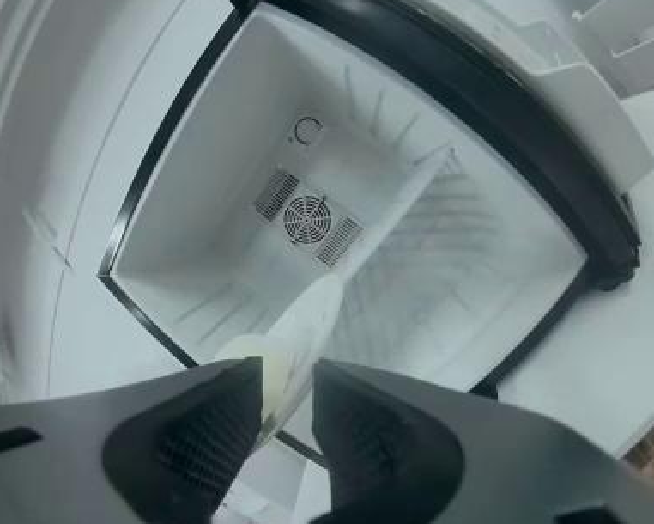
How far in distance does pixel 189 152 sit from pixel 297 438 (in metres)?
0.372

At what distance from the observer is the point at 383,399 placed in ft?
0.260

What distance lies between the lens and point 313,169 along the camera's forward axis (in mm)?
414

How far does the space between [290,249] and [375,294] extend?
167mm

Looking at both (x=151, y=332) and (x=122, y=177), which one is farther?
(x=122, y=177)

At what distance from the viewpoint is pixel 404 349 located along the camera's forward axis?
404 millimetres

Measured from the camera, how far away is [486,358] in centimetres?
25.7

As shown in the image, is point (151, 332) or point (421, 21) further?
point (151, 332)

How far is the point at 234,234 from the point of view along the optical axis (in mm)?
458

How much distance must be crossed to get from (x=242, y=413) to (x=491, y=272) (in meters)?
0.348

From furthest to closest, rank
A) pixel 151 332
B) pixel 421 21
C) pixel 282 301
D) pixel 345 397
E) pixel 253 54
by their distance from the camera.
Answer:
pixel 282 301 → pixel 151 332 → pixel 253 54 → pixel 421 21 → pixel 345 397

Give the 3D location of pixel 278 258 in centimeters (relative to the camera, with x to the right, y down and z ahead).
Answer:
(-8.6, -0.5, 46.1)

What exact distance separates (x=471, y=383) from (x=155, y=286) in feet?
1.334

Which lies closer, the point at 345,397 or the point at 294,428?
the point at 345,397

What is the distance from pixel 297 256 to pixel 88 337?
1.651m

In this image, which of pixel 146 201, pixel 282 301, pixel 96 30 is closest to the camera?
pixel 146 201

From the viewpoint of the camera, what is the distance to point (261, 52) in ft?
0.722

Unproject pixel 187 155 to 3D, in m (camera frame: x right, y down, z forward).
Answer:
(-0.157, -0.120, 0.252)

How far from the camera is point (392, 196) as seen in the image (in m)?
0.413

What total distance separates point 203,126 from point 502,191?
0.321 m

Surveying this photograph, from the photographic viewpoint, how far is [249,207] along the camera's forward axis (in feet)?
1.449

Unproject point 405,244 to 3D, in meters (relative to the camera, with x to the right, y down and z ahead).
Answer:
(0.132, -0.027, 0.429)

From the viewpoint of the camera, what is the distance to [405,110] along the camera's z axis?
0.223m
